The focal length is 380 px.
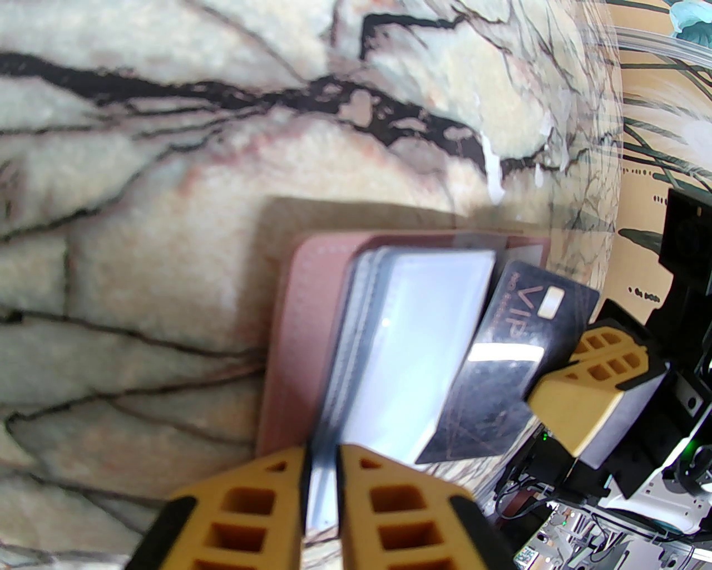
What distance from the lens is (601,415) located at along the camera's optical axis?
10.3 cm

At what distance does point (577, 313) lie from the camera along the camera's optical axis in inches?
4.45

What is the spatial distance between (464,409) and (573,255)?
0.218 m

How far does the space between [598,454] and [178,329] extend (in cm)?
17.4

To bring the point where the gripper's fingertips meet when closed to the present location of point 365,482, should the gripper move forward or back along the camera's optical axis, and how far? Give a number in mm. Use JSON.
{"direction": "back", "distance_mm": 24}

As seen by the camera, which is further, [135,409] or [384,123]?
[384,123]

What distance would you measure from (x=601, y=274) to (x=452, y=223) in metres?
0.523

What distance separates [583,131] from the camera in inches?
8.45

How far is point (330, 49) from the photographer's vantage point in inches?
2.63

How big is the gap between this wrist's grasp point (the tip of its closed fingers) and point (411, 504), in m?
0.035

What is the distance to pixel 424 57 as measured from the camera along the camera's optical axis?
8.4cm

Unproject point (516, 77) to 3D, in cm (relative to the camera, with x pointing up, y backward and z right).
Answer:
(8.2, -12.1, 8.0)

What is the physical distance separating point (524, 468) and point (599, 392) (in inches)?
15.18

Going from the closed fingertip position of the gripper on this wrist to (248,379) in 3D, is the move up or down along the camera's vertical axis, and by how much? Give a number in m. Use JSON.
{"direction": "up", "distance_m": 0.023}

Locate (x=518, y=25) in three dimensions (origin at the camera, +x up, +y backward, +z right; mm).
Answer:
(109, -116, 86)

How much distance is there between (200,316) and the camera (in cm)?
6.6

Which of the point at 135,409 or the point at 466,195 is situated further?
the point at 466,195

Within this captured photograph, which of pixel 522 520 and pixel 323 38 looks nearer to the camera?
pixel 323 38

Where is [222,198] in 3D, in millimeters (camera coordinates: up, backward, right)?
(13, -62, -18)

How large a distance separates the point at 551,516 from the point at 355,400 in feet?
2.804

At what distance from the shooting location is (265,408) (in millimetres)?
76

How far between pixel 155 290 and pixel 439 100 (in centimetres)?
8.7

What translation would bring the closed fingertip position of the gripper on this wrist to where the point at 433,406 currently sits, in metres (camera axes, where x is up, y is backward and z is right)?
(0.003, -0.018, 0.040)

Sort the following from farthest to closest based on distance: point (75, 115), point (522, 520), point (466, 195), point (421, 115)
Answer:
point (522, 520)
point (466, 195)
point (421, 115)
point (75, 115)

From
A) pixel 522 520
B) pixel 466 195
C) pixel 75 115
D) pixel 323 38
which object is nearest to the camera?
pixel 75 115

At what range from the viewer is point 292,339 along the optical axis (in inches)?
2.84

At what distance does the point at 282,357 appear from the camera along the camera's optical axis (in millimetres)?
72
